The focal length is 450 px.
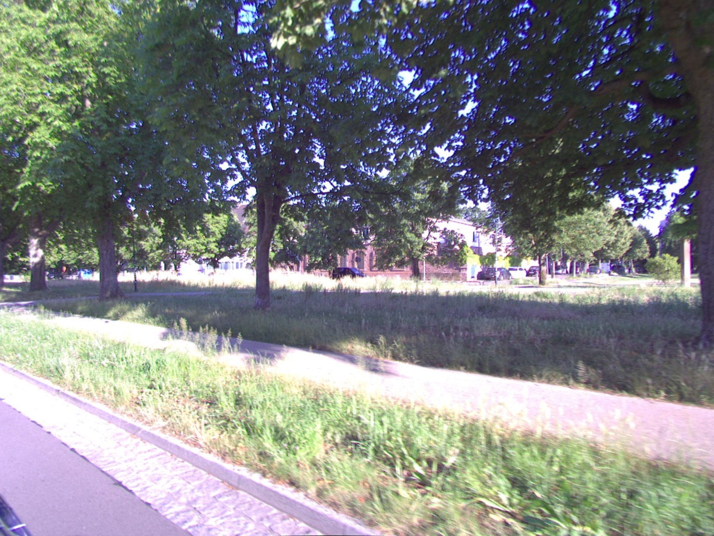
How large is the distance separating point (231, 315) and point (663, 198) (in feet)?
34.1

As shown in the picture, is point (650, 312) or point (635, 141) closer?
point (635, 141)

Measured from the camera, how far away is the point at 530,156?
27.5 feet

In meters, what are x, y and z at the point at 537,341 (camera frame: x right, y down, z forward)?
(2.79, 1.11, 7.07)

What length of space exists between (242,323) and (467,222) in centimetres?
2566

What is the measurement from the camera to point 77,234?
3328 centimetres

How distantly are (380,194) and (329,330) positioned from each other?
5.87 meters

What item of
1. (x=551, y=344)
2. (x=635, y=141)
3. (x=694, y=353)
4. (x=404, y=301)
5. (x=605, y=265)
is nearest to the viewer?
(x=694, y=353)

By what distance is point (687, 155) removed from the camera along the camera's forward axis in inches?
305

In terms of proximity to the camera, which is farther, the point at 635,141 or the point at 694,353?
the point at 635,141

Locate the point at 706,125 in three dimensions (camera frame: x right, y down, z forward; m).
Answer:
(4.60, -1.83, 6.12)

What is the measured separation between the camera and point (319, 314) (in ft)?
36.7

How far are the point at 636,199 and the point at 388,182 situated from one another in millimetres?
5904

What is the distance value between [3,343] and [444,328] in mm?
8493

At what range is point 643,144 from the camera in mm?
8007

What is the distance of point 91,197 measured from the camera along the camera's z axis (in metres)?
16.9

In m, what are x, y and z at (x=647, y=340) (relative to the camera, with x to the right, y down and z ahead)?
(4.20, 1.02, 6.70)

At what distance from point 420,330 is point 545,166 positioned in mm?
3752

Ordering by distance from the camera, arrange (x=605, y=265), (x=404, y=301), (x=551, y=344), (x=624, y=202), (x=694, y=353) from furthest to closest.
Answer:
1. (x=605, y=265)
2. (x=404, y=301)
3. (x=624, y=202)
4. (x=551, y=344)
5. (x=694, y=353)

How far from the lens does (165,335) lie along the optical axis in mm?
9605

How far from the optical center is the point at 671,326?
24.6 feet

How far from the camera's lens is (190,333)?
9.69m

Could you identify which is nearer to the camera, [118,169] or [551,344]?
[551,344]
